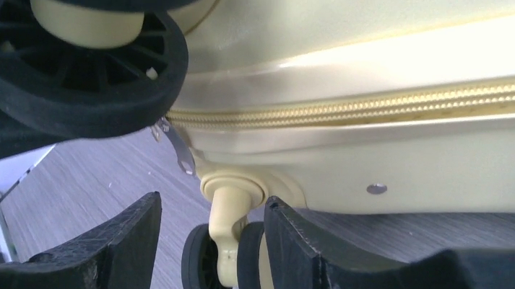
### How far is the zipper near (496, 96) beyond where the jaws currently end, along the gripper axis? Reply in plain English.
About 0.6 cm, forward only.

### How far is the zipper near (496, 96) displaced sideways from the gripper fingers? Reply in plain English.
Probably 10.2 cm right.

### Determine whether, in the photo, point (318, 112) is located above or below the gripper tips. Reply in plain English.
Point (318, 112) appears above the gripper tips in the photo.

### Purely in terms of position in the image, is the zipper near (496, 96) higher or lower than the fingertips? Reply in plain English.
The zipper near (496, 96) is higher in the image.

